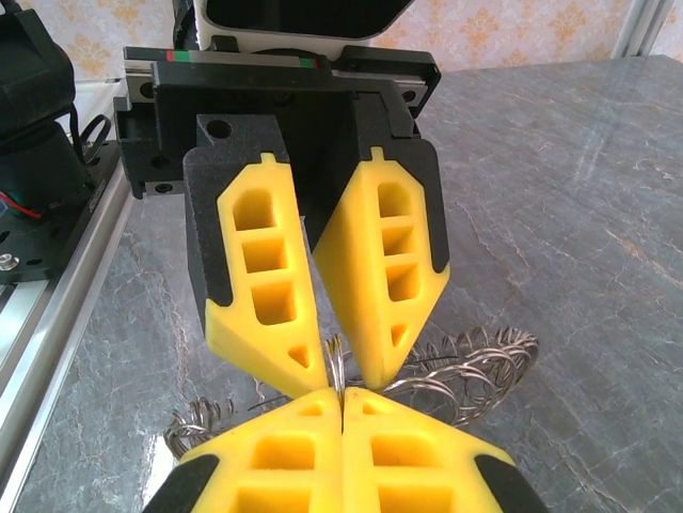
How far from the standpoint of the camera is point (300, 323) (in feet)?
0.34

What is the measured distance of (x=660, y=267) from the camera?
0.30m

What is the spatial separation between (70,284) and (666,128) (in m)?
0.59

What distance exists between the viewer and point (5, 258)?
30.5 cm

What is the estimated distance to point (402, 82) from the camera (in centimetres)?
14.3

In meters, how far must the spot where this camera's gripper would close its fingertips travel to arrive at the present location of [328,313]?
0.18

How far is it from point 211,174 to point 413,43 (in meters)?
0.62

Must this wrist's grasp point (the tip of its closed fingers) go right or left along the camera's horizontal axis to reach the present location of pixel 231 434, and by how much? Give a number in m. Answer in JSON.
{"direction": "left", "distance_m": 0.020}

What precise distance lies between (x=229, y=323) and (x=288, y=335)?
14 millimetres

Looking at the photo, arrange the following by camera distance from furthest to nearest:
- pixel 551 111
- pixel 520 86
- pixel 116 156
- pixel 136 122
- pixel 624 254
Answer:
pixel 520 86
pixel 551 111
pixel 116 156
pixel 624 254
pixel 136 122

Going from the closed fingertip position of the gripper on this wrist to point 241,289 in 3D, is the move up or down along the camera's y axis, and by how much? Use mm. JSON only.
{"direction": "up", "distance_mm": 27}

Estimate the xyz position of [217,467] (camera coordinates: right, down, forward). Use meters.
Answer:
(-0.019, 0.031, 0.061)

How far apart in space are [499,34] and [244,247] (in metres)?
0.68

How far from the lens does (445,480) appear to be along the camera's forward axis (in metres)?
0.06

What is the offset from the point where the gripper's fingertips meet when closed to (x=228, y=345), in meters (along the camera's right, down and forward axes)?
(-0.029, -0.012, 0.010)

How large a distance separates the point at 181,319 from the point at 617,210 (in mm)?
352

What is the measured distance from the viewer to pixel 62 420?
0.740ft

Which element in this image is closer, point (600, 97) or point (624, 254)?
point (624, 254)

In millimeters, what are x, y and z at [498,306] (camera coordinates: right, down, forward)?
(101, 35, 275)

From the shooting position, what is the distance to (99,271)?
31.0 cm

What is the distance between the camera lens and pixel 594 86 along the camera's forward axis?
53.8cm

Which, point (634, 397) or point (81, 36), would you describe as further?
point (81, 36)

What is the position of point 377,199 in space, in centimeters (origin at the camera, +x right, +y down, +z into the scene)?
(0.9, -1.5, 11.9)

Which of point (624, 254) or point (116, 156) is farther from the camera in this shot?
point (116, 156)

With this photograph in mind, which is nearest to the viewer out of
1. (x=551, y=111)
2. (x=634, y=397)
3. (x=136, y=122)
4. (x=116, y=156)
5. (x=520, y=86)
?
(x=136, y=122)

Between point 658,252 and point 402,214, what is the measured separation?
0.28 meters

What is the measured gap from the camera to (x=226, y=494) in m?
0.06
